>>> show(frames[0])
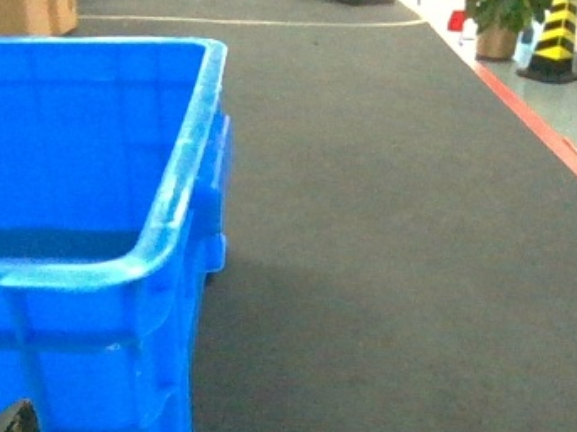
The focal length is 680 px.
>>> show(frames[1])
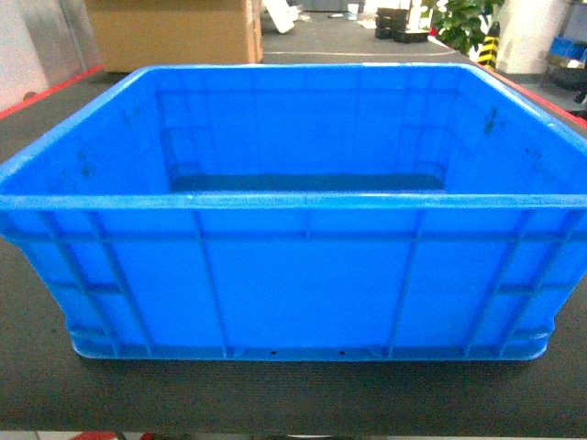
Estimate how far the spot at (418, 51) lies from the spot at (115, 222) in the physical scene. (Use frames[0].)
The direct distance between the spot at (115, 222) and the spot at (418, 51) works out to 0.876 metres.
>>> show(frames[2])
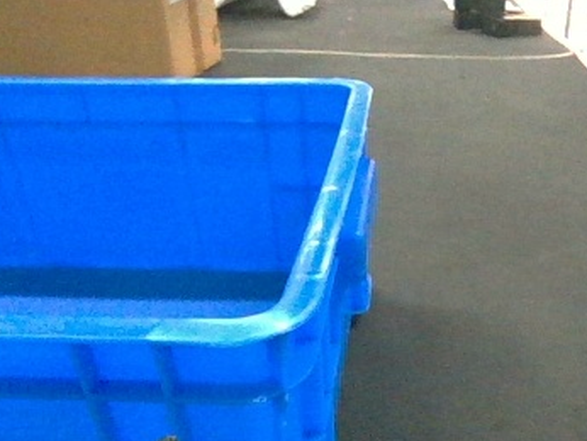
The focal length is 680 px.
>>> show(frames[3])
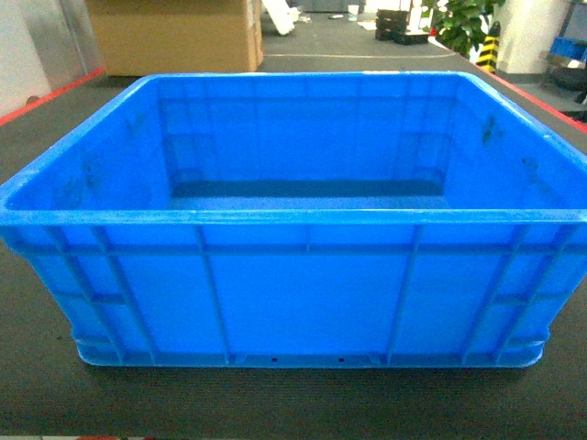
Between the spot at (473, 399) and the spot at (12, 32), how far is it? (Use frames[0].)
Straight-line distance, the spot at (12, 32) to the spot at (473, 399): 1.017 metres.
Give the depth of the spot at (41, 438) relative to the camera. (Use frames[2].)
Looking through the camera, the spot at (41, 438) is about 0.263 metres away.
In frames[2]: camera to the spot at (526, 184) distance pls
The depth of the spot at (526, 184) is 0.785 metres.
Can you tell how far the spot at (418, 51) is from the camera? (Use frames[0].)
The distance from the camera to the spot at (418, 51) comes out to 1.279 metres.
